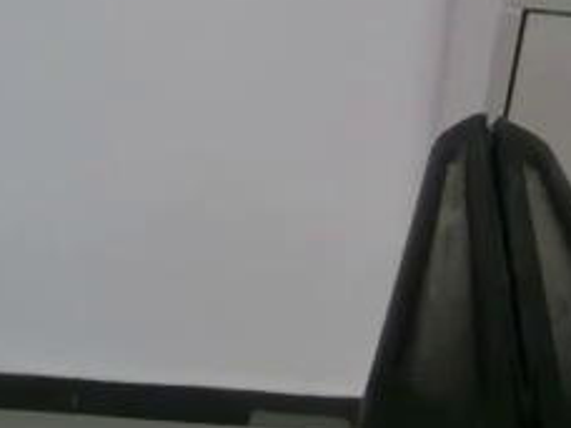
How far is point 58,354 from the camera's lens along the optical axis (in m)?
0.902

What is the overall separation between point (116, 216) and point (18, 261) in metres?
0.120

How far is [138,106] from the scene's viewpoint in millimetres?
675

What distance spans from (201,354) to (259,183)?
0.803 feet

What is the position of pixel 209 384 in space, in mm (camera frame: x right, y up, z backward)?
(-78, -182, -908)

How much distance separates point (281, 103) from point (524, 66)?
0.365m

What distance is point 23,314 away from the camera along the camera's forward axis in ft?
2.839

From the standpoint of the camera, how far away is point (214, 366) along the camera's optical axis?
34.98 inches

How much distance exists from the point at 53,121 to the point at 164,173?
0.096 meters

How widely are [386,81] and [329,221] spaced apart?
0.513ft

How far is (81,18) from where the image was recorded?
63.1cm

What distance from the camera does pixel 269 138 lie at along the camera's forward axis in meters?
0.676

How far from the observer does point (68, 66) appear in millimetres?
659

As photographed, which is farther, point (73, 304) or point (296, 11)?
point (73, 304)

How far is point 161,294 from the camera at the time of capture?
32.26 inches

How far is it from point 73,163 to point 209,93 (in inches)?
5.67

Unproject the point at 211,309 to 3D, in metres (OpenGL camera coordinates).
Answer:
(-0.069, -0.092, -0.828)

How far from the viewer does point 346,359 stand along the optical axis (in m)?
0.857

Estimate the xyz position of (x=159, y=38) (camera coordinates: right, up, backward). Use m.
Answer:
(-0.093, 0.133, -0.633)
